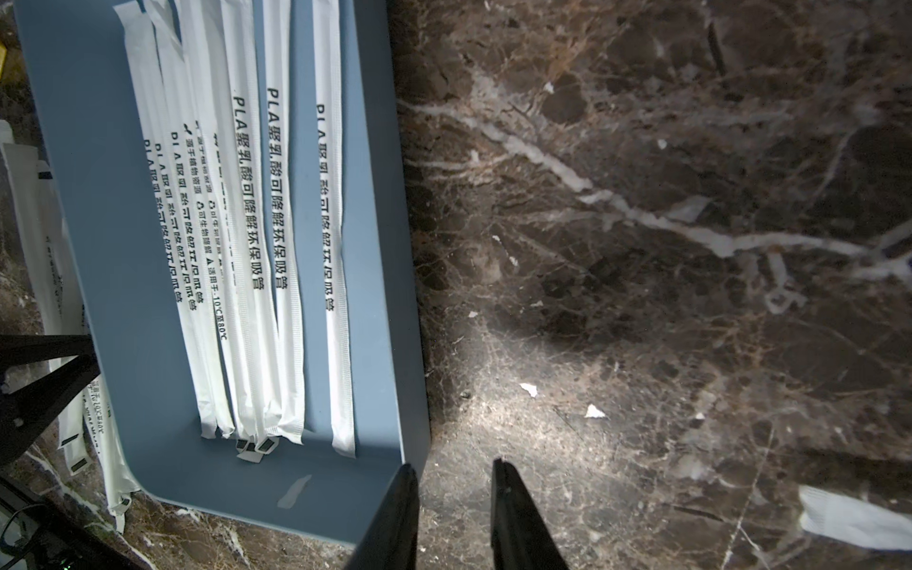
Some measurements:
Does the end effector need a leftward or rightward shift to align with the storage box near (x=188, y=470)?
Left.
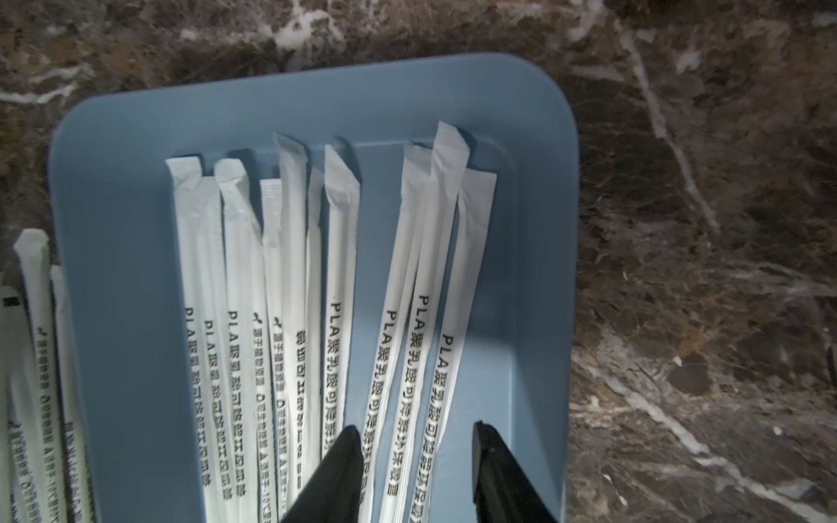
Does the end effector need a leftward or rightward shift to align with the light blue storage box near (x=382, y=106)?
Left.
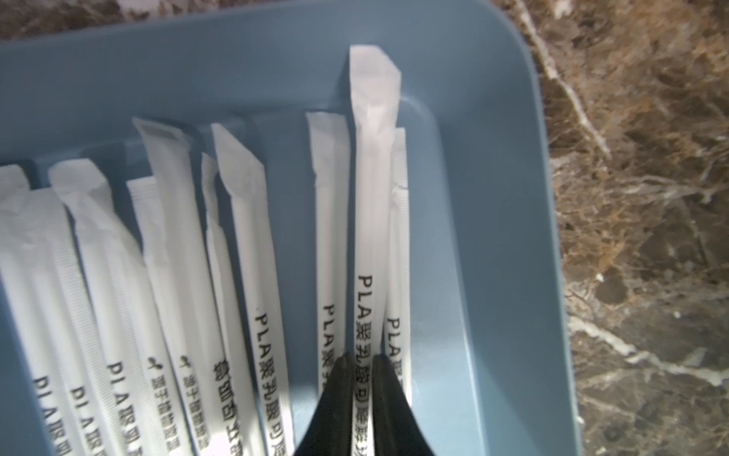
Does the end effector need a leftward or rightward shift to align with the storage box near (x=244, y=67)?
Left.
